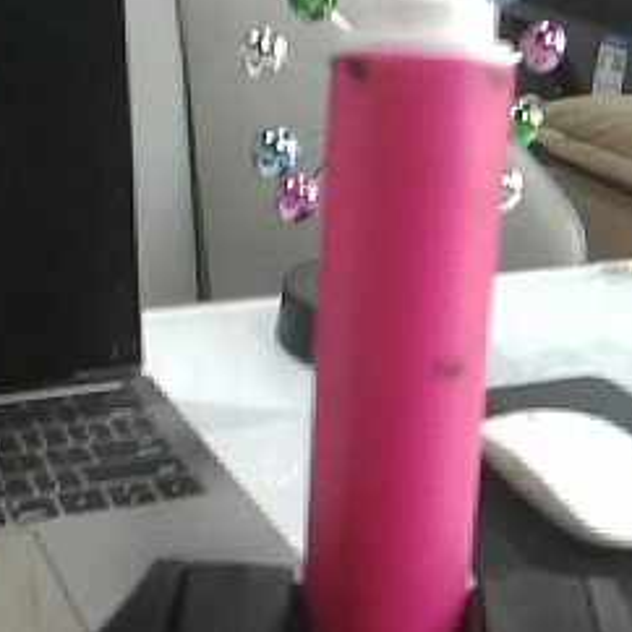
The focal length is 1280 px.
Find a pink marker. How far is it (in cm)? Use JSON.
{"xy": [424, 79], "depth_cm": 9.3}
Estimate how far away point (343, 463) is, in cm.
10.2
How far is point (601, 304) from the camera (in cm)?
76.4
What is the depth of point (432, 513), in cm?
10.3
